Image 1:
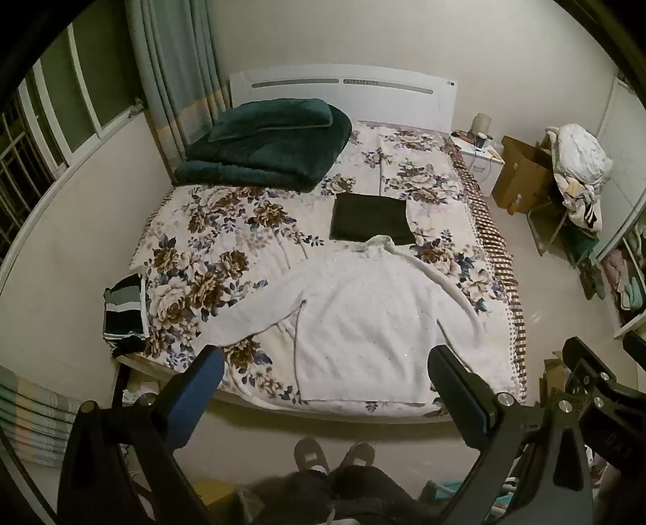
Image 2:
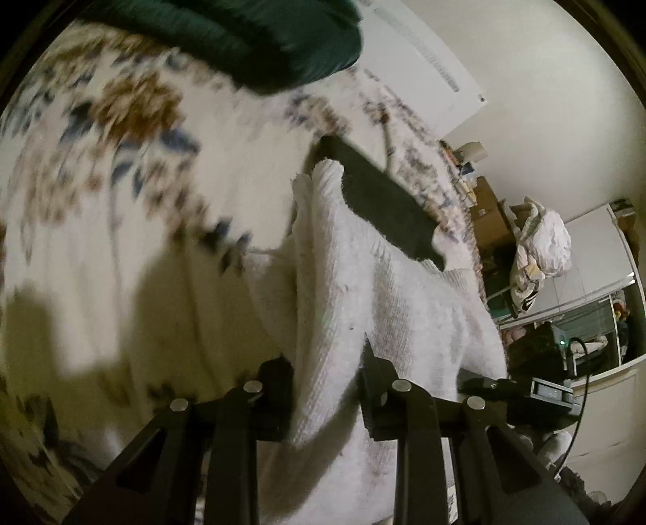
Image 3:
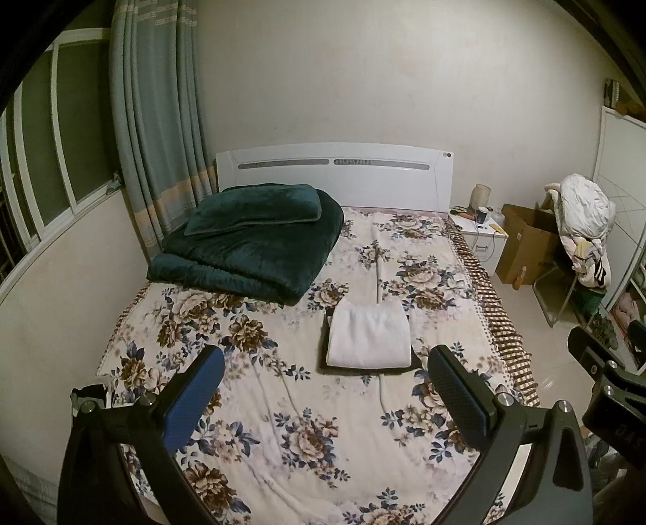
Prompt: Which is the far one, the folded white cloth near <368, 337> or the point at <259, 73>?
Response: the point at <259, 73>

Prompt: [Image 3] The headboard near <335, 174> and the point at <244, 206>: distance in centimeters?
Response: 78.8 centimetres

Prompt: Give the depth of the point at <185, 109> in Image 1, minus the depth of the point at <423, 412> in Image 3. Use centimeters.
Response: 58.0 centimetres

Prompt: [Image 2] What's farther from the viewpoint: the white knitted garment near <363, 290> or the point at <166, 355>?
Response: the point at <166, 355>

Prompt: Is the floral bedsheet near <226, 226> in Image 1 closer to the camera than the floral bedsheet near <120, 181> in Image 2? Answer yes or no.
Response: no

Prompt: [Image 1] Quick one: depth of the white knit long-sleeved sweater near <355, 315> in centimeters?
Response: 73.7 centimetres

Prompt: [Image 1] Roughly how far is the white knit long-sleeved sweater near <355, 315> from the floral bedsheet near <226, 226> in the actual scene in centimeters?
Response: 63.6 centimetres

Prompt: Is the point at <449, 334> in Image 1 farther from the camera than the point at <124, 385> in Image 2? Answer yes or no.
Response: yes

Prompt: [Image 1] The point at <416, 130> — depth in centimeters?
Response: 154.2 centimetres

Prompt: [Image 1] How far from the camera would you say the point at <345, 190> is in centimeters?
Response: 109.0 centimetres

